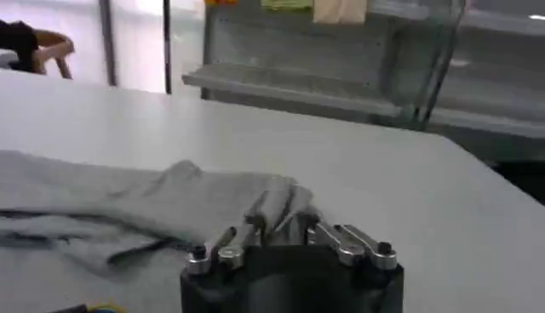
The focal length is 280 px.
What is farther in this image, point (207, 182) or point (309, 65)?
point (309, 65)

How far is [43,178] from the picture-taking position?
0.936 feet

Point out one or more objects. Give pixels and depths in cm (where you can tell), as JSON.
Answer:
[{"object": "cloth", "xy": [277, 208]}, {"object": "tabletop", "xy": [111, 136], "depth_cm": 39.4}]

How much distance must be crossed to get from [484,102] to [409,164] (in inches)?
53.05

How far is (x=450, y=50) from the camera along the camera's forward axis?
0.940 meters

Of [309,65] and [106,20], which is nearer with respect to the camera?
[309,65]

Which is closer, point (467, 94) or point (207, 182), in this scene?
point (207, 182)

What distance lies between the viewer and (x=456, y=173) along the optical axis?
439 millimetres

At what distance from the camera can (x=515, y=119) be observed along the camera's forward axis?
49.23 inches

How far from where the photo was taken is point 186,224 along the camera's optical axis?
24.1 centimetres

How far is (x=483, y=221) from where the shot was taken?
0.324 m

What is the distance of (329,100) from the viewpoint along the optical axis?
3.736ft

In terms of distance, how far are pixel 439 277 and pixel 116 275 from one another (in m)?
0.253

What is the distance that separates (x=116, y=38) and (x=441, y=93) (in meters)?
1.901

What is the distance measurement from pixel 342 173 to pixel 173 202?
22.6 cm

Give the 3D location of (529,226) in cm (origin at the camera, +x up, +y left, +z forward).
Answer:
(-7.6, -29.7, 32.7)

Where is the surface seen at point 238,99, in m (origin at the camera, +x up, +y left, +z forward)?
(0.334, 0.204, 1.517)

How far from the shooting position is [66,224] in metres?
0.225
